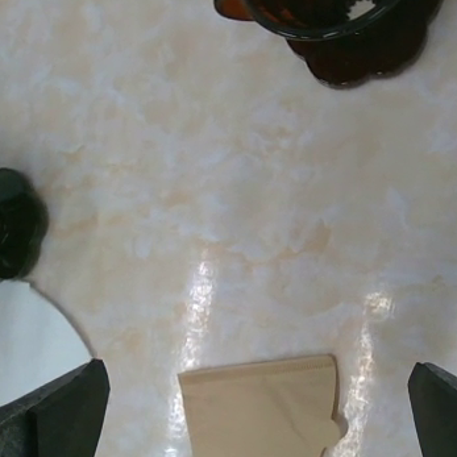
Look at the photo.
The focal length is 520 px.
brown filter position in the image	(252, 437)
